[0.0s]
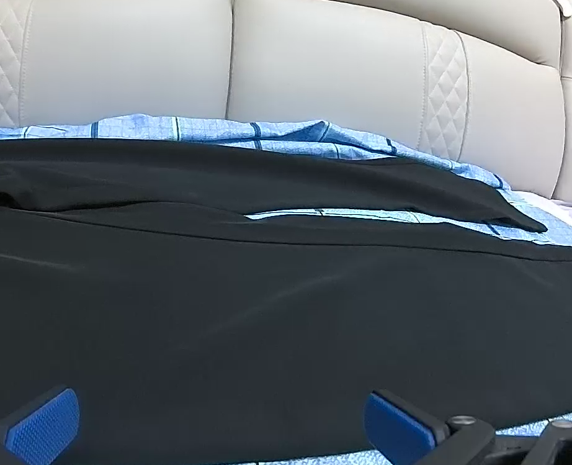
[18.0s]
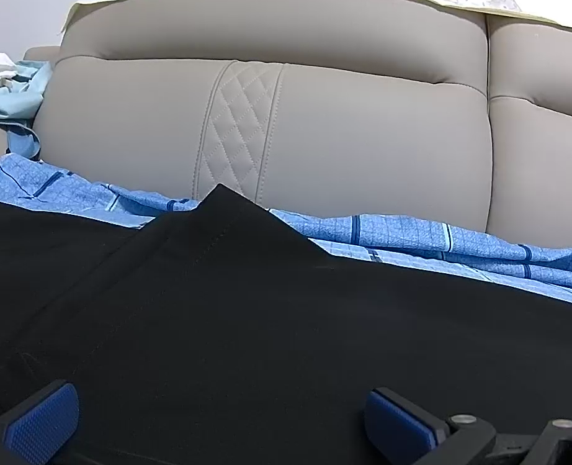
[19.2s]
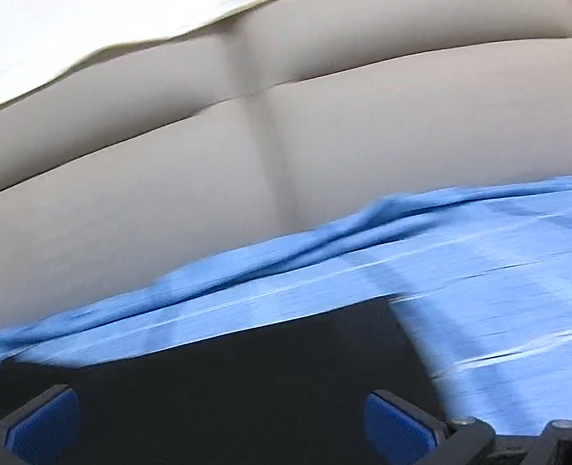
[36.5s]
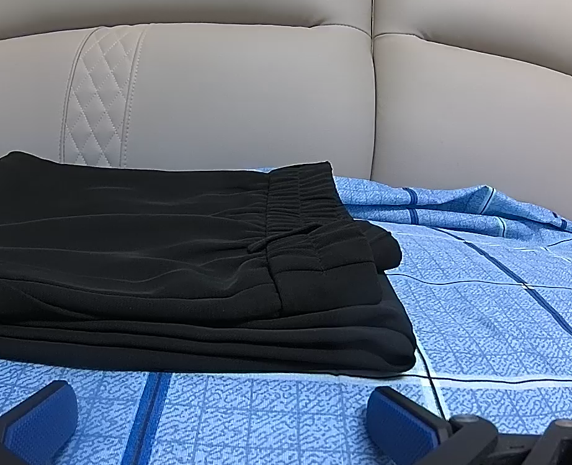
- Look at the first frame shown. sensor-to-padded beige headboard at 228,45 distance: 0.597 metres
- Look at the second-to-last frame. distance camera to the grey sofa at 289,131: 0.619 metres
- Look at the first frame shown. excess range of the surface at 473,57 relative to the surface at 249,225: 0.302 metres
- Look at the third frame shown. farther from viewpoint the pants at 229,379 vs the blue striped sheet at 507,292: The blue striped sheet
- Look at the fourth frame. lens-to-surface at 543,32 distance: 0.533 metres
